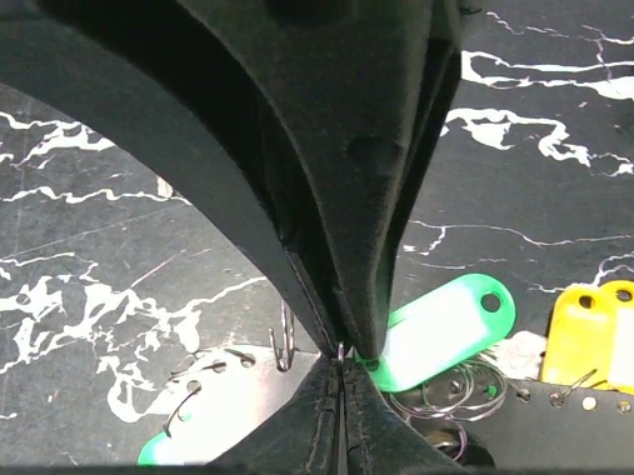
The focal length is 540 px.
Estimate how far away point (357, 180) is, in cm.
8.2
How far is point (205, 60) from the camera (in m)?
0.064
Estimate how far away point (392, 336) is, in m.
0.149
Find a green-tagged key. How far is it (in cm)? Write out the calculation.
Position in the image: (454, 321)
Opposite edges: (419, 297), (454, 363)
Size in pixels = √((454 − 419)² + (363 − 297)²) = 75 px
Actual size ≈ 2.1 cm
Distance from the camera = focal length × actual size / size in pixels = 540 × 2.1 / 75 = 15.1 cm
